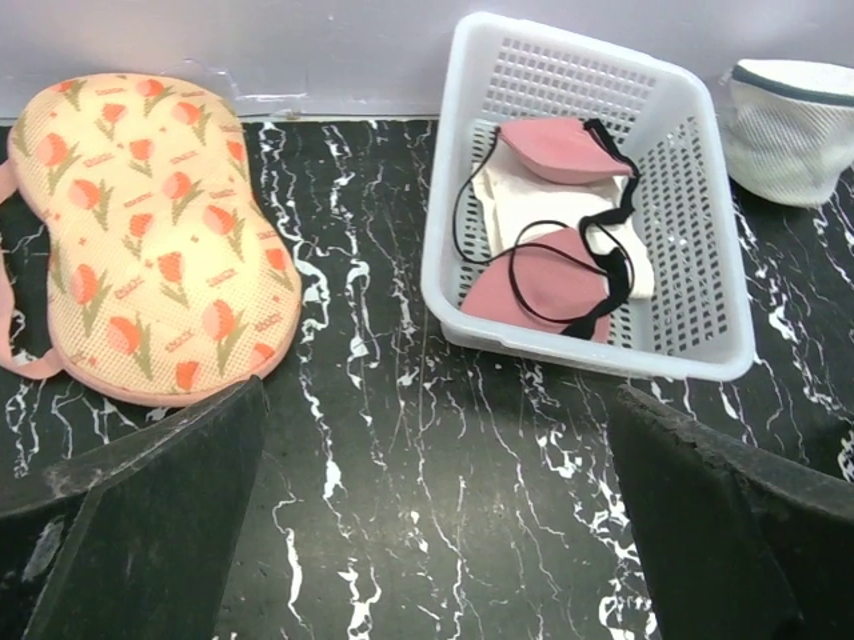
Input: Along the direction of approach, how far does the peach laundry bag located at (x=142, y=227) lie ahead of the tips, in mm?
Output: 244 millimetres.
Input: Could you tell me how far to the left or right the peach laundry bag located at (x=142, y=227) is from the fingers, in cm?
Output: Left 22.1 centimetres.
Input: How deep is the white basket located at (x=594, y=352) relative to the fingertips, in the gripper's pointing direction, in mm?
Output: 165 millimetres.
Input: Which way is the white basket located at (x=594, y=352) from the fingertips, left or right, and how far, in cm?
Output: Right 10.8 centimetres.
